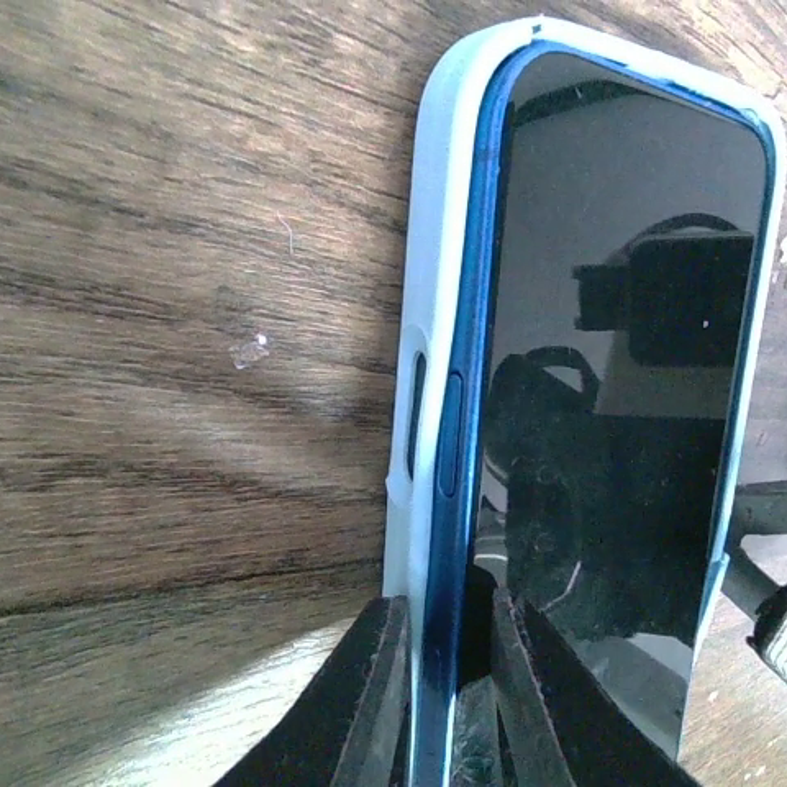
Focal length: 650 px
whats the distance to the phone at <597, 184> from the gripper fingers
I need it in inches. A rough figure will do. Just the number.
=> 3
